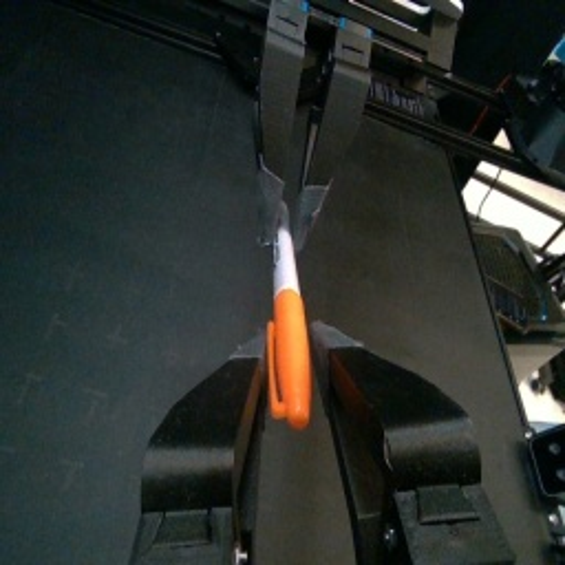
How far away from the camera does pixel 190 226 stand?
39.9 cm

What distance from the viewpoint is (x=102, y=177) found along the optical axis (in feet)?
1.304

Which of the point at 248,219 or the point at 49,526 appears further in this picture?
the point at 248,219

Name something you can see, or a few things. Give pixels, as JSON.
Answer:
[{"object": "orange cap", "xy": [288, 365]}]

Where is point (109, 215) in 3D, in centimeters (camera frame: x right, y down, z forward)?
(-18.9, -5.9, 37.6)

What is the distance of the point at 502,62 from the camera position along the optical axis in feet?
2.367

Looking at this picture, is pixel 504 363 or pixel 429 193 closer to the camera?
pixel 504 363

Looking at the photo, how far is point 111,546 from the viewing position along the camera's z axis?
24.6 centimetres

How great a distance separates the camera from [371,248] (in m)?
0.460

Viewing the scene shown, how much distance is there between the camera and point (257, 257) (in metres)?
0.403

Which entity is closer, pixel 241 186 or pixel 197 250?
pixel 197 250

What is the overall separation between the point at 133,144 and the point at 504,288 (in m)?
0.750

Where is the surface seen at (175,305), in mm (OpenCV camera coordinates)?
(-107, 14, 346)

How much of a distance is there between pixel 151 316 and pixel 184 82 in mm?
316

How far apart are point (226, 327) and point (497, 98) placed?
0.729 metres

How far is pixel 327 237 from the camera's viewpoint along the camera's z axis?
448 mm

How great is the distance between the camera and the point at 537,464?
1.142ft
